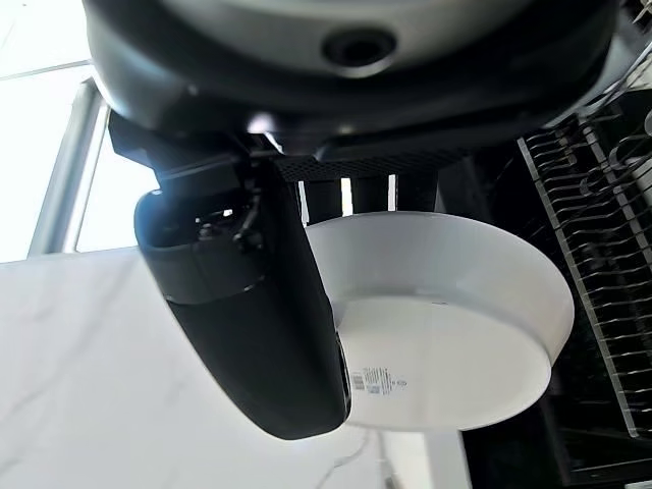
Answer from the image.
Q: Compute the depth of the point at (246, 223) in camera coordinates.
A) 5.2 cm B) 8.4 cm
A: A) 5.2 cm
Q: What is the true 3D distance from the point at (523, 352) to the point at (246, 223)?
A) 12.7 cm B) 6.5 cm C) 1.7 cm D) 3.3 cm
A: A) 12.7 cm
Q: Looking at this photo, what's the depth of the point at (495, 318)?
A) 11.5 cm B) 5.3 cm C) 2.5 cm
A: A) 11.5 cm
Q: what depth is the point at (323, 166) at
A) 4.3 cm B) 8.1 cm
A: B) 8.1 cm
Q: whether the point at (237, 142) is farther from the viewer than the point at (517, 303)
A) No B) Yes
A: A) No
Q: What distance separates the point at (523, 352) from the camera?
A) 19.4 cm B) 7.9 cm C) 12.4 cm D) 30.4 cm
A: C) 12.4 cm
